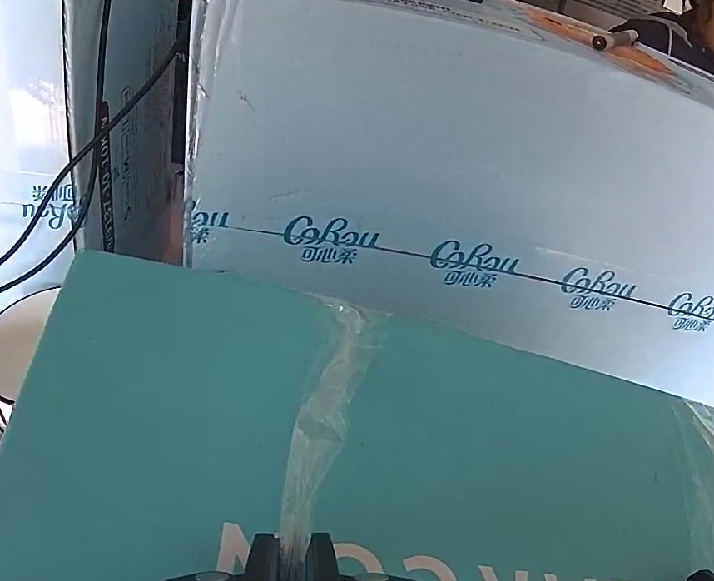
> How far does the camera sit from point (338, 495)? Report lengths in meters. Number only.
0.163
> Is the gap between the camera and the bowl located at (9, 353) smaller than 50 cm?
yes
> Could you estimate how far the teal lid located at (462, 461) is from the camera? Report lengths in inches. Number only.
7.1
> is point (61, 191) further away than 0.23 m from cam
yes
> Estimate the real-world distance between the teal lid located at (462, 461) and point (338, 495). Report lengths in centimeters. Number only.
4.2
